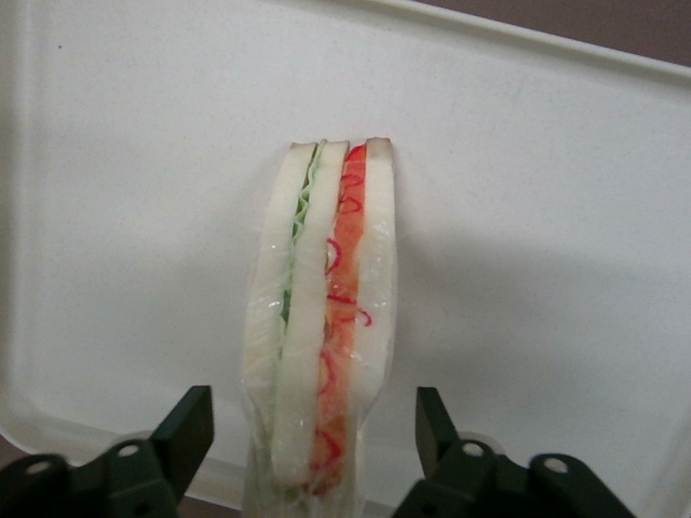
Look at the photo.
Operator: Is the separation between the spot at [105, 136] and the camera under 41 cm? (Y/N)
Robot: Y.
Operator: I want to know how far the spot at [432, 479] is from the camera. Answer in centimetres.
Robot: 9.2
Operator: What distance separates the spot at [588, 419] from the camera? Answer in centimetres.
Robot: 21.4
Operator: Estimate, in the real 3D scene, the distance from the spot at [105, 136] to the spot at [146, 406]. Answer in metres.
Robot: 0.147
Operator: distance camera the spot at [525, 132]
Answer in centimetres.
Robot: 18.4
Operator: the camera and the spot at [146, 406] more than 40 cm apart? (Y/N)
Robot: N.
